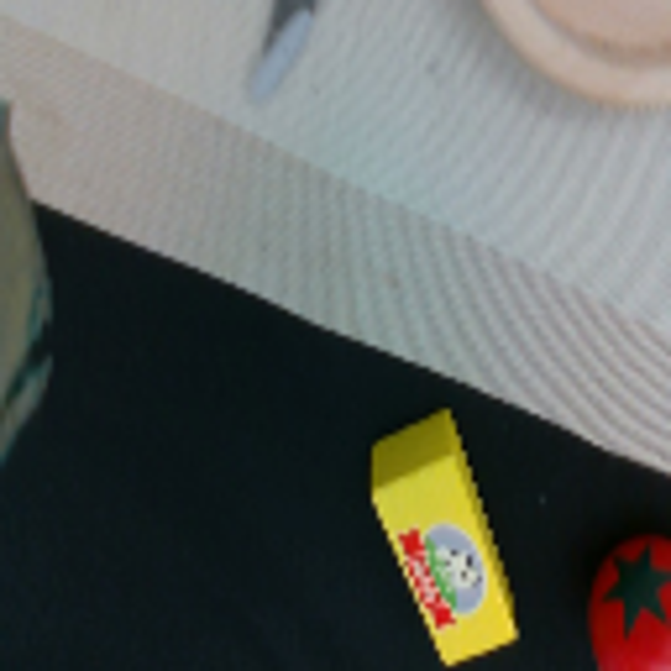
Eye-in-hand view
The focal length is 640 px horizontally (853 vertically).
[INFO] packet (x, y): (442, 537)
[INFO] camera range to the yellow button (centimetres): yellow button not visible
[INFO] relative depth point (23, 526) wrt point (133, 117) (centimetres): 8.1
[INFO] tomato (x, y): (636, 589)
[INFO] distant one of point (505, 44), point (144, 521): point (144, 521)
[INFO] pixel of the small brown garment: not in frame
